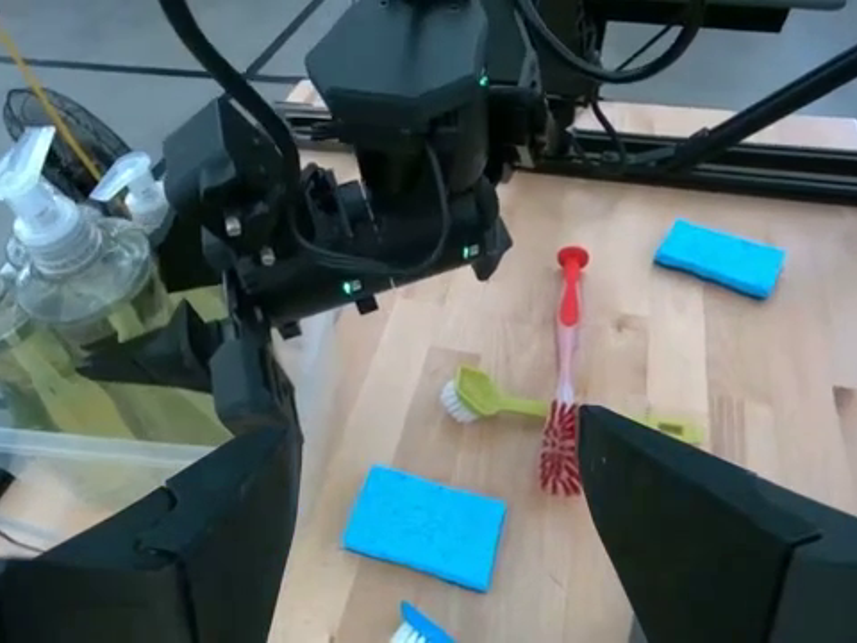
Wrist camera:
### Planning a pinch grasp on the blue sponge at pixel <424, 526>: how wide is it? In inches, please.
2.4 in

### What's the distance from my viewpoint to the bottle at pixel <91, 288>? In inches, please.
10.6 in

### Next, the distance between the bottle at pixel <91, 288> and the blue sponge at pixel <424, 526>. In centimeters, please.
26.7 cm

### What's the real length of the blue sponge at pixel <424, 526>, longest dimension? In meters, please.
0.104 m

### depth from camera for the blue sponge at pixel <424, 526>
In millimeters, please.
406 mm

